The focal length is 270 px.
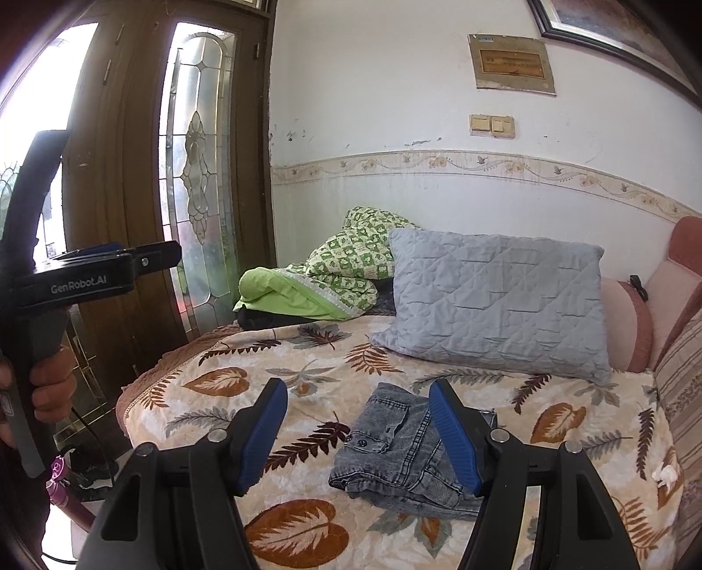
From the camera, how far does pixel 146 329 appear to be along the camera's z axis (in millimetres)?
816

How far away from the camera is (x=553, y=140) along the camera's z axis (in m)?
0.628

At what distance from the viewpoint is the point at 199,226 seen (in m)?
0.966

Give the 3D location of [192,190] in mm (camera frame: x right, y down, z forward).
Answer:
(-675, -495, 887)

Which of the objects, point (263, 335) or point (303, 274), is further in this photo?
point (303, 274)

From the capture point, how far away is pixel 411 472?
30.9cm

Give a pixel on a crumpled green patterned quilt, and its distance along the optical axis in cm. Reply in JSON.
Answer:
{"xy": [347, 267], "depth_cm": 81.4}

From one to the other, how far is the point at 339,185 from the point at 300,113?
0.475m

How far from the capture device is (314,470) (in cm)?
36.6

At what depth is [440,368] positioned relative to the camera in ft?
2.039

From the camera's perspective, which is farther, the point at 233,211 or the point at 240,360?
the point at 233,211

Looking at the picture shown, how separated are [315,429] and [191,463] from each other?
0.423m

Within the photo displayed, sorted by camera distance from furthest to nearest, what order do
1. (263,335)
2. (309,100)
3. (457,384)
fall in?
(309,100)
(263,335)
(457,384)

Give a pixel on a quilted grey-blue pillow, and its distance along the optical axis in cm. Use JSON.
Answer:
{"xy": [496, 302], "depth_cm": 60.1}

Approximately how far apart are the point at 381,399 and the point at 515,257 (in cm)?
50.2

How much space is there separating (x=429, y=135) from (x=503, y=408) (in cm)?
96.9

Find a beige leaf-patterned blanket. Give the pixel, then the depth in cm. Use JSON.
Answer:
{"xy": [307, 364], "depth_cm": 64.3}

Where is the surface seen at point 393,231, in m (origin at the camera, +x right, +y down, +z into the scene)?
(0.121, -0.251, 0.838)

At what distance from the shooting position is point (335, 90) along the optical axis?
0.946 meters

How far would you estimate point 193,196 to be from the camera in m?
0.900
